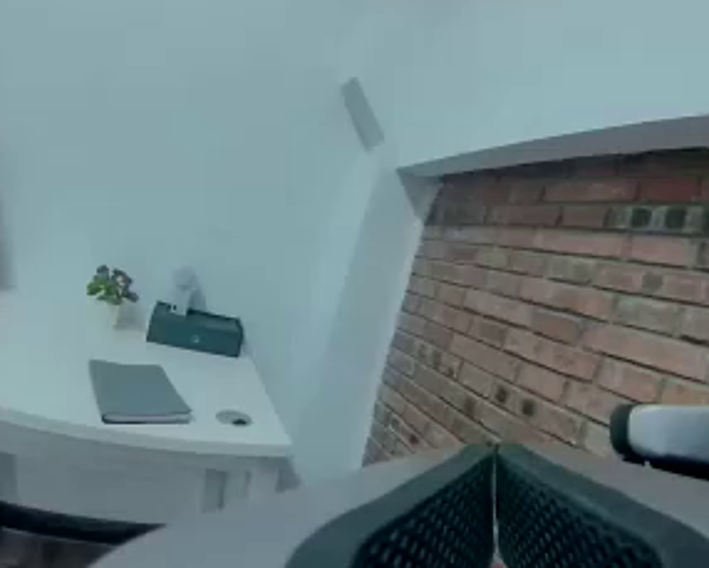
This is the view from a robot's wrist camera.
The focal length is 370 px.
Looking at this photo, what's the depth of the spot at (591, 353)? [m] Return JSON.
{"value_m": 0.553}
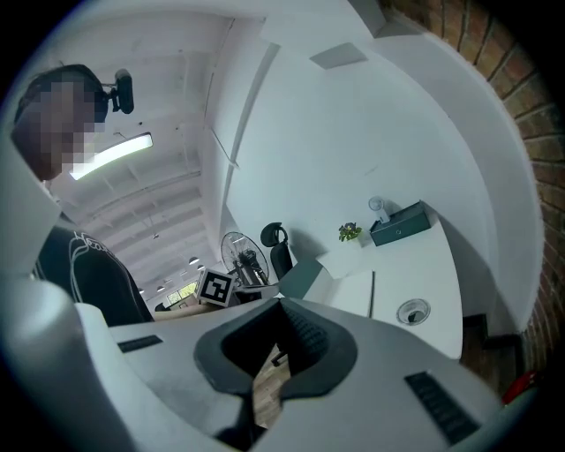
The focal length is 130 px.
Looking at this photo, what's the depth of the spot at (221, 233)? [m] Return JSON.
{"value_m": 3.522}
